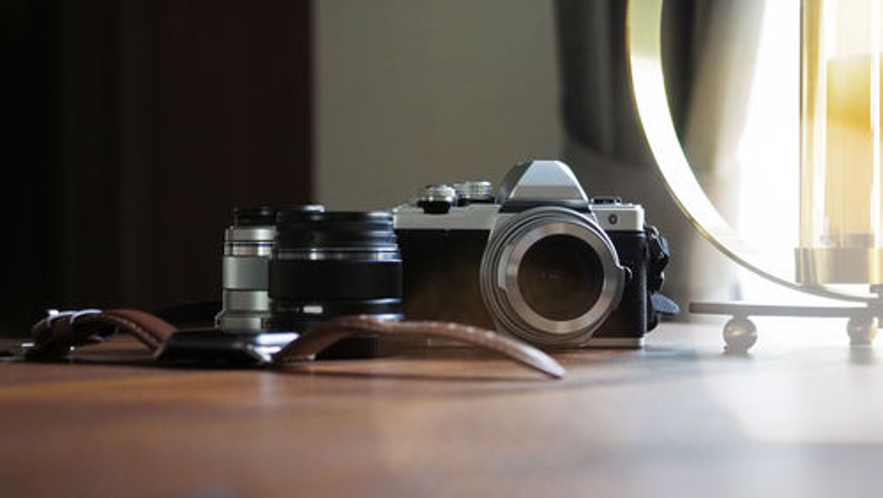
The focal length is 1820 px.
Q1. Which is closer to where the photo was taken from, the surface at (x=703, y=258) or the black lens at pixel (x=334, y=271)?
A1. The black lens at pixel (x=334, y=271)

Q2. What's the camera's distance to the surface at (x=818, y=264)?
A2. Roughly 82.5 cm

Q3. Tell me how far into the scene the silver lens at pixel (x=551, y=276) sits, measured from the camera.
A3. Roughly 79.6 cm

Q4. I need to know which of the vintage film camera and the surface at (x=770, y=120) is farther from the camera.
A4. The surface at (x=770, y=120)

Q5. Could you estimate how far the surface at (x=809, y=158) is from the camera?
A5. Roughly 85.2 cm

